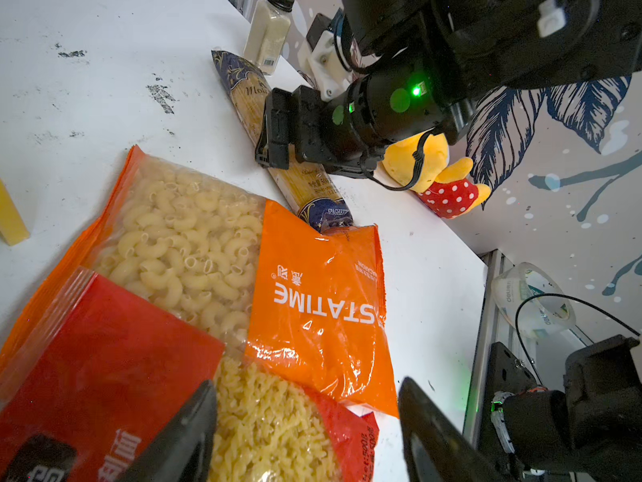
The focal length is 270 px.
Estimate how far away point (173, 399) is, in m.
0.15
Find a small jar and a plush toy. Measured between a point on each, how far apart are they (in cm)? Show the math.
Small jar: pixel (271, 22), depth ≈ 38.3 cm
Plush toy: pixel (445, 189), depth ≈ 44.1 cm
Difference in the image plane ≈ 34.8 cm
Depth difference = 44.1 - 38.3 = 5.8 cm
Total distance = √(difference in the image plane² + depth difference²) = √(34.8² + 5.8²) = 35.3 cm
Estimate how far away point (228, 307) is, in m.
0.19
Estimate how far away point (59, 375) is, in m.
0.14
